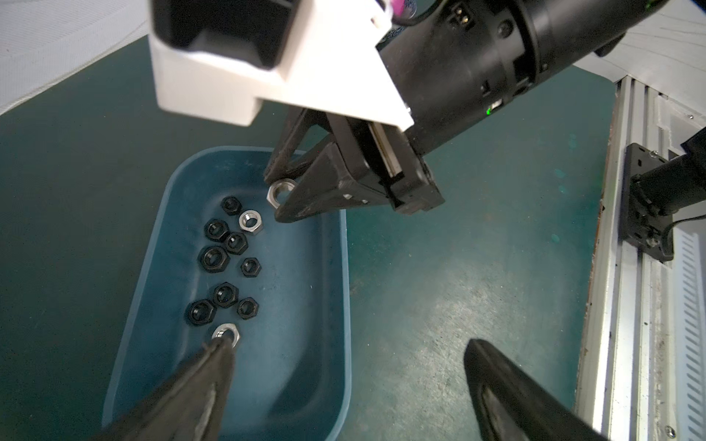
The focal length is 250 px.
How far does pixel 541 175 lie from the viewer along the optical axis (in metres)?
0.382

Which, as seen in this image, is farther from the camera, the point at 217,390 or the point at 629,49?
the point at 629,49

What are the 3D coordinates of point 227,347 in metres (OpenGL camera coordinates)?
(-0.044, -0.045, -0.090)

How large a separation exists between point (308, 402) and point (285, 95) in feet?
0.810

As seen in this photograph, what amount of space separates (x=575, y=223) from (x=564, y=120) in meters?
0.199

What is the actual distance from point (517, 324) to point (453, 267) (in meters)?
0.091

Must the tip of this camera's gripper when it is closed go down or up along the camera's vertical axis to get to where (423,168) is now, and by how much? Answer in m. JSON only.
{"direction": "up", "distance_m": 0.071}

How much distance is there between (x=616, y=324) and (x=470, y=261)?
0.191 metres

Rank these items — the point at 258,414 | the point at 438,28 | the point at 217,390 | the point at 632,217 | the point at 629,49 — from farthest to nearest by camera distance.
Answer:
1. the point at 629,49
2. the point at 632,217
3. the point at 258,414
4. the point at 438,28
5. the point at 217,390

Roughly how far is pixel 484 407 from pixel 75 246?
0.362 m

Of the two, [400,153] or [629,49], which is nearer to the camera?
[400,153]

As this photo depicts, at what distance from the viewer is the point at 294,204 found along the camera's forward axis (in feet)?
0.498

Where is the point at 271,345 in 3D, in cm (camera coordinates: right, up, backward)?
(-7.5, -11.9, -23.9)

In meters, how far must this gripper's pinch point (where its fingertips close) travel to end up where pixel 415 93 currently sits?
0.106

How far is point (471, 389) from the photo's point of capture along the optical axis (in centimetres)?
9.3

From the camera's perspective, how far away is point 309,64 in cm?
7.0

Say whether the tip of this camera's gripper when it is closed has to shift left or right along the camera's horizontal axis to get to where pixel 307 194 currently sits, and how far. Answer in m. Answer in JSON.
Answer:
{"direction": "left", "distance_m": 0.024}

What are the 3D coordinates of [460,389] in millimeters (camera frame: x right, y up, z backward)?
(114, -168, -251)

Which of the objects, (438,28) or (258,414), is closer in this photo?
(438,28)

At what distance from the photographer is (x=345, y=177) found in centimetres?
11.7

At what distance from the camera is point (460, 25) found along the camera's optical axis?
104 millimetres

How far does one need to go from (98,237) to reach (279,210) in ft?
0.761

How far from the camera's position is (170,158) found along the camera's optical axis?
300 mm

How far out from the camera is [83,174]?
276mm

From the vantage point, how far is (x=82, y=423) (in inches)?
7.85

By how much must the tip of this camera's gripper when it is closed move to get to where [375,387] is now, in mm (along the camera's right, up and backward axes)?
(26, -108, -146)

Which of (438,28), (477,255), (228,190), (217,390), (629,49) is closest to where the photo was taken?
(217,390)
